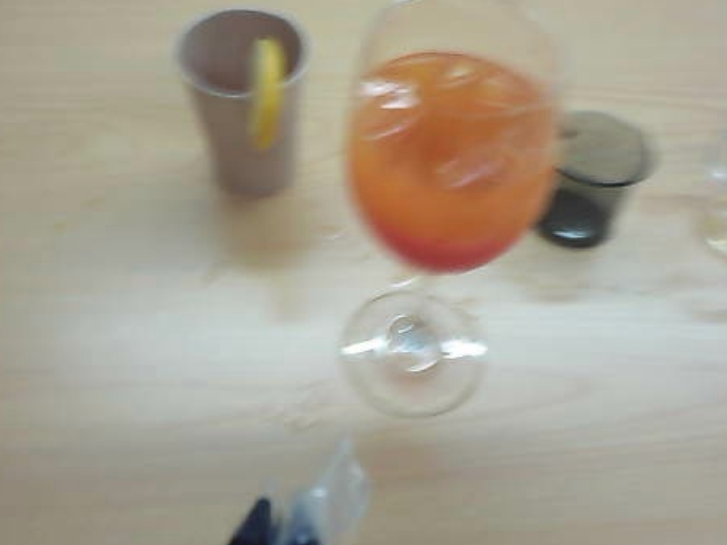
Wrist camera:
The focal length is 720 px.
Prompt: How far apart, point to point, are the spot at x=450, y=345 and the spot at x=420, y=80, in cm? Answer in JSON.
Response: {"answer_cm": 17.9}

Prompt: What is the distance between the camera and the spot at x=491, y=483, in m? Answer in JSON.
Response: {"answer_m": 0.347}

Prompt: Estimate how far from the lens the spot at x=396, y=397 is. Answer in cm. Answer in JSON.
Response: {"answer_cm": 36.9}

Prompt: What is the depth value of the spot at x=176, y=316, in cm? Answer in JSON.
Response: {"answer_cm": 39.1}

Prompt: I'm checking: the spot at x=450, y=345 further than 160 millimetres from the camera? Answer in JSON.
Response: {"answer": true}

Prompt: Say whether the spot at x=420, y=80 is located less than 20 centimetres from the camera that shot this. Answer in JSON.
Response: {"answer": false}

